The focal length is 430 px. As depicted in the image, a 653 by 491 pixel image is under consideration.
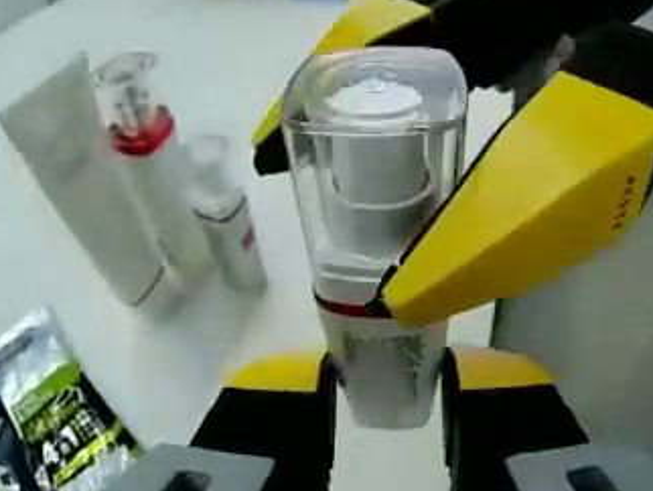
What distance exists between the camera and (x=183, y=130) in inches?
17.54

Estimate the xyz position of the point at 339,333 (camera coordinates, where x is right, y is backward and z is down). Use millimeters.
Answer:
(2, -88, 18)

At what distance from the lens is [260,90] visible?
49.5 centimetres

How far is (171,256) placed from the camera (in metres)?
0.29

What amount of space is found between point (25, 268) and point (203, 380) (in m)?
0.21

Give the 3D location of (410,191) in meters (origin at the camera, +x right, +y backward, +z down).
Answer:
(0.012, -0.061, -0.008)

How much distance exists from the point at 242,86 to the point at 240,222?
31.1 centimetres

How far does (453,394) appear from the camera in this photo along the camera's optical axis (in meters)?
0.09

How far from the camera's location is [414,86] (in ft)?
0.19

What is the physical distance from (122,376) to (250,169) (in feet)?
0.73

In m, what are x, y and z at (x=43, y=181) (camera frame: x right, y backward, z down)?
(-0.140, -0.176, -0.024)

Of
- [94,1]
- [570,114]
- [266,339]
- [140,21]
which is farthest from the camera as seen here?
[94,1]

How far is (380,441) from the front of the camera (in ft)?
0.79

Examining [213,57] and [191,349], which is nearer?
[191,349]

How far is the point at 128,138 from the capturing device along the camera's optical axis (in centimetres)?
22.4

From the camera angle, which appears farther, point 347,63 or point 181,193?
point 181,193

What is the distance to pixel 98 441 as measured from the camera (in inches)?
9.17

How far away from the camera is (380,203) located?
6.2 centimetres

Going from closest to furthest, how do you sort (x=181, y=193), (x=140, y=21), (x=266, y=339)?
(x=181, y=193), (x=266, y=339), (x=140, y=21)

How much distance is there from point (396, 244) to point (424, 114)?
0.068ft

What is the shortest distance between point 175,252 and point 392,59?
0.857 ft

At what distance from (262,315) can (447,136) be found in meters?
0.26

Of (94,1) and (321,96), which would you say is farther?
(94,1)
